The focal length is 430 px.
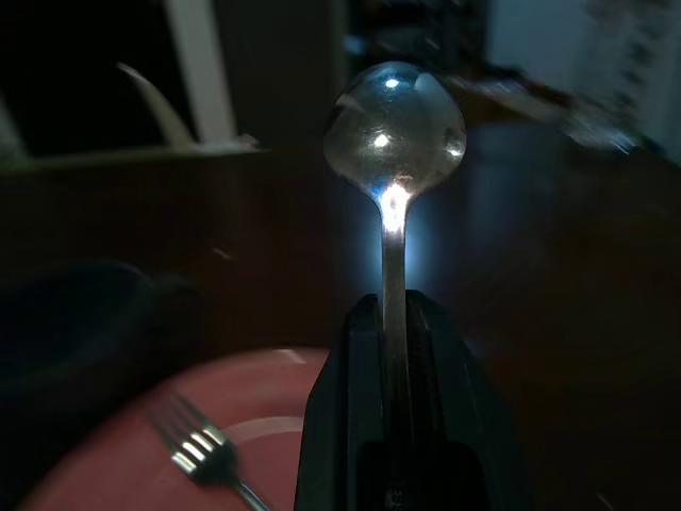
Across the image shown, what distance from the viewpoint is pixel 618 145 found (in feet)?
1.769

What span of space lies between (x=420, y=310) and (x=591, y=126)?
60.0cm

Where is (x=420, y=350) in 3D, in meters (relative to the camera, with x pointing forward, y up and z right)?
(0.085, -0.020, 0.016)

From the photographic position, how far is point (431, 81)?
13.2cm

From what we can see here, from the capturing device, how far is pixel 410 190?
4.81 inches

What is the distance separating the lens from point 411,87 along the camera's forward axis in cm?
12.7

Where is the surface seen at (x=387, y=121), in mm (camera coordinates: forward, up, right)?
(123, 36, 13)

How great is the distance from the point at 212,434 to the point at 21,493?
93mm

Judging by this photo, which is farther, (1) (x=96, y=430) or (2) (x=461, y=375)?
(1) (x=96, y=430)

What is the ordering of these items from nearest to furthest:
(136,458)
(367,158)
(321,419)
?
(321,419) → (367,158) → (136,458)

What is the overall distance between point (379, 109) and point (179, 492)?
0.182 meters

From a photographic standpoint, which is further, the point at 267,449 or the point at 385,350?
the point at 267,449

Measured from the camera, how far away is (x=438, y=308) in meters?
0.097

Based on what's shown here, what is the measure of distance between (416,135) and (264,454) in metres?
0.168

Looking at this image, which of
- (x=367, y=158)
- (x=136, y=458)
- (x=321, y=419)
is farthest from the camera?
(x=136, y=458)

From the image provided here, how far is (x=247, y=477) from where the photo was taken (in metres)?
0.201

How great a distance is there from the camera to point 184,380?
0.742ft

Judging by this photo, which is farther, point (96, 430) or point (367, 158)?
point (96, 430)

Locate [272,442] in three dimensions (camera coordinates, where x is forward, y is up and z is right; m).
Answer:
(0.214, -0.096, -0.034)

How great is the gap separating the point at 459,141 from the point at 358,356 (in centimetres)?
7.9

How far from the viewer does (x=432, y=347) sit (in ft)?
0.267

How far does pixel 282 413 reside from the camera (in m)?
0.224

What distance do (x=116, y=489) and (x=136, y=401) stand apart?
41mm
